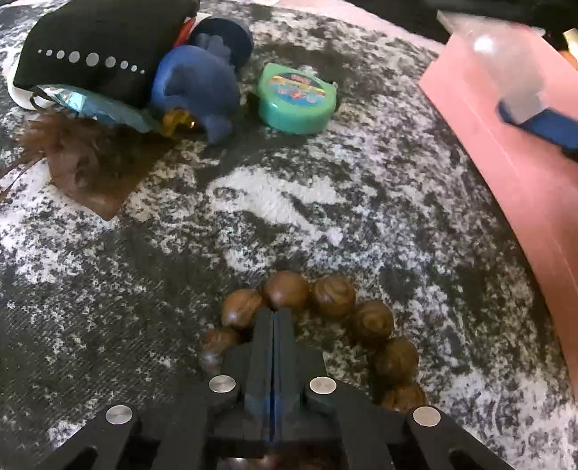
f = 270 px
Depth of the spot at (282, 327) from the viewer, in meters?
0.096 m
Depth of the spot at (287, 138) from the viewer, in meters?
0.161 m
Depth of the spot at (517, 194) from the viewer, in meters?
0.184 m
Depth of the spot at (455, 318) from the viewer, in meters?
0.130 m
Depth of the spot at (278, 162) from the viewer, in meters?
0.148 m
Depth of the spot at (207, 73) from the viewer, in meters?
0.124 m
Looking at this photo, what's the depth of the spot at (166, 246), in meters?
0.106 m
